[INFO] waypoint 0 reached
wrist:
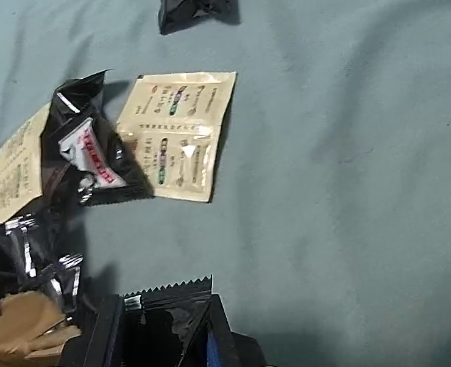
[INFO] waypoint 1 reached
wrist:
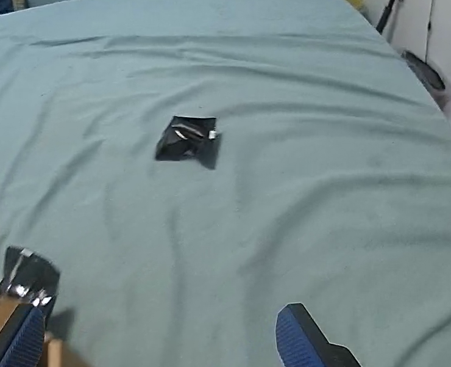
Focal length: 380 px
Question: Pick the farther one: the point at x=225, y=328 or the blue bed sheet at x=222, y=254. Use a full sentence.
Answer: Given the point at x=225, y=328 and the blue bed sheet at x=222, y=254, the farther one from the lens is the blue bed sheet at x=222, y=254.

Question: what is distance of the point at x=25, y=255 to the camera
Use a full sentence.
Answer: Along the camera's viewing axis, the point at x=25, y=255 is 27.8 cm out.

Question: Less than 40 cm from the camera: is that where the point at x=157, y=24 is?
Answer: No.

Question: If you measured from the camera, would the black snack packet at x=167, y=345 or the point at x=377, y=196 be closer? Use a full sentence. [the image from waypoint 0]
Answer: Of the two, the black snack packet at x=167, y=345 and the point at x=377, y=196, the one nearest the camera is the black snack packet at x=167, y=345.

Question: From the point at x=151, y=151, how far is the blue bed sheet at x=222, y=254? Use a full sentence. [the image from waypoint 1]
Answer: The estimated distance from the blue bed sheet at x=222, y=254 to the point at x=151, y=151 is 15.1 cm.

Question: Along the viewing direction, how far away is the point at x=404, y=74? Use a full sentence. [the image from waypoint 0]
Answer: Seen from the camera, the point at x=404, y=74 lies at a depth of 21.6 cm.

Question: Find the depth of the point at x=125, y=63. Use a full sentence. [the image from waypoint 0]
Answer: Relative to the camera, the point at x=125, y=63 sits at a depth of 28.1 cm.

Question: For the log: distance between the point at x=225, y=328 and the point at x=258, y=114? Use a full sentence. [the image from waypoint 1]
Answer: The point at x=225, y=328 and the point at x=258, y=114 are 26.5 cm apart.

